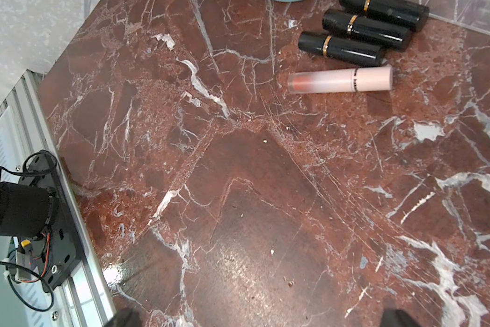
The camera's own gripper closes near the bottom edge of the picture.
> Along the approach direction, how far is the pink tube at x=364, y=79 past the fingertips? Report lengths in cm. Digits only.
19.6
> Tell me the horizontal and vertical moves to align the end effector with the pink tube at x=364, y=79. Report lengths in cm. Digits only. Positive means right and up.
[8.6, 1.3]
